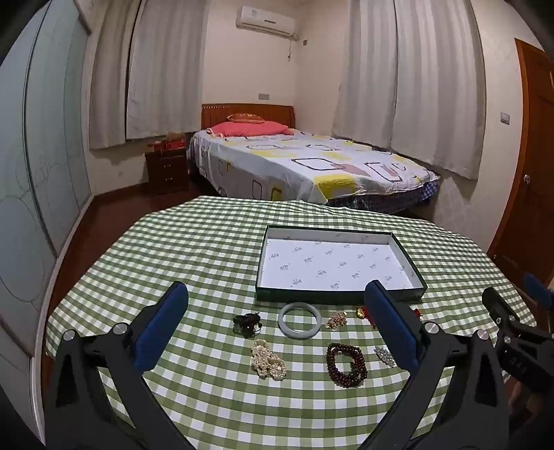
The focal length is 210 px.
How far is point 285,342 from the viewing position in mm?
278

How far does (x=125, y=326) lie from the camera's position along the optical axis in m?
0.06

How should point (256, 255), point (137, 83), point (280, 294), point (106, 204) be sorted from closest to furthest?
point (280, 294), point (256, 255), point (137, 83), point (106, 204)

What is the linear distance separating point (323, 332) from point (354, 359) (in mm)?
68

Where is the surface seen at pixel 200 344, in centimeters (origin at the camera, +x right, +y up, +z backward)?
(-11.1, -17.7, -26.2)

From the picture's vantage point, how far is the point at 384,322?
8.4 cm

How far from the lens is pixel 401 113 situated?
1.52 metres

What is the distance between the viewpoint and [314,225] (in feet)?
1.95

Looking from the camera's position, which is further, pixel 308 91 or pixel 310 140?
pixel 308 91

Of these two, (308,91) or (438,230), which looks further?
(308,91)

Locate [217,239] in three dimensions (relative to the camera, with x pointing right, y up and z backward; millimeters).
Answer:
(-144, -39, -507)

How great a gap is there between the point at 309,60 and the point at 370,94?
1.25 m

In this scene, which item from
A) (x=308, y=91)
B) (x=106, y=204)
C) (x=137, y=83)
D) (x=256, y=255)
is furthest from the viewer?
(x=308, y=91)

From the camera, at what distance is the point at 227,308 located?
329 millimetres

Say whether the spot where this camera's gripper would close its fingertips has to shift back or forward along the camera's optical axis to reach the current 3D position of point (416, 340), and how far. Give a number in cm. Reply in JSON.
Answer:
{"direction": "back", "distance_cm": 7.1}

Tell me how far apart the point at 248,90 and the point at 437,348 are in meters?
3.01

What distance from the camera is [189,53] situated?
1677mm

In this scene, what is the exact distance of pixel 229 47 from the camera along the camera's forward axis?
1974 millimetres

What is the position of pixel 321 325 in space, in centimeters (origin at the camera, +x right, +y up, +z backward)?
(7.1, -16.2, -30.6)

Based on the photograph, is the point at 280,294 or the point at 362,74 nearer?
the point at 280,294

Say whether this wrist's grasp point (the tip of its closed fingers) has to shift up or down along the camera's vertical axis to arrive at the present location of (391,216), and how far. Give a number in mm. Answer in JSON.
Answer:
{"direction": "up", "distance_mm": 60}

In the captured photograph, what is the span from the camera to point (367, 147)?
6.101ft

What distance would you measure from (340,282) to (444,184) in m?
1.72

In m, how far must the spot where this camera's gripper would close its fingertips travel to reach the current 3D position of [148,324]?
0.08

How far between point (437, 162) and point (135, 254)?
6.548 feet

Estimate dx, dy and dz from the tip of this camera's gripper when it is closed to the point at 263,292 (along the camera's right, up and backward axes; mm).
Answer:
(-22, -77, -205)
